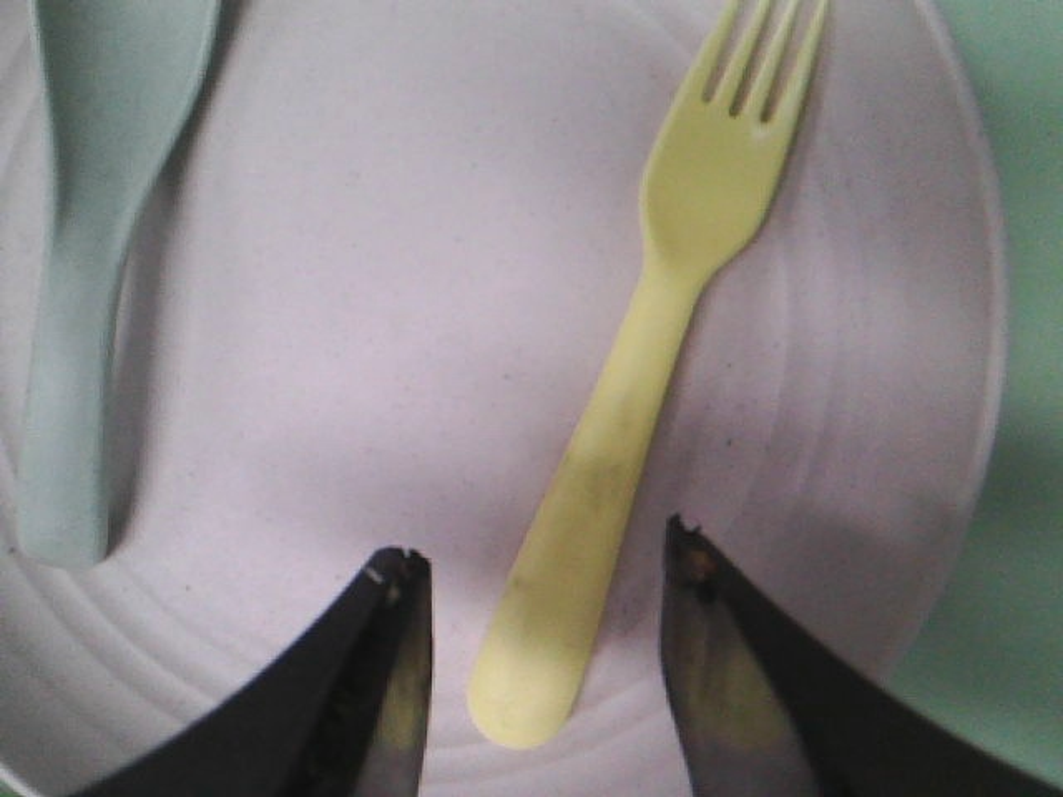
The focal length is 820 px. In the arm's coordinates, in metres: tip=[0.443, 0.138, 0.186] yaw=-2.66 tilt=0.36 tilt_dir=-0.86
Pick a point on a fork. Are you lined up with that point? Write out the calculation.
Fork: at (710, 178)
Where the gripper would land: (566, 536)
Gap right in the image ≈ 0.030 m
Gap up in the image ≈ 0.070 m
Image right, in the arm's axes = (cos(yaw), sin(yaw)) = (cos(-2.66), sin(-2.66)) = (-0.886, -0.463)
Image up, in the arm's axes = (-sin(yaw), cos(yaw)) = (0.463, -0.886)
Move = gap right × image right + gap up × image up = 0.030 × (-0.886, -0.463) + 0.070 × (0.463, -0.886) = (0.006, -0.076) m
Goal = tip + move = (0.443, 0.138) + (0.006, -0.076) = (0.449, 0.062) m
Distance to move = √(0.006² + (-0.076)²) = 0.076 m
Lined up (within 0.02 m)? 0.076 ≥ 0.02, so no
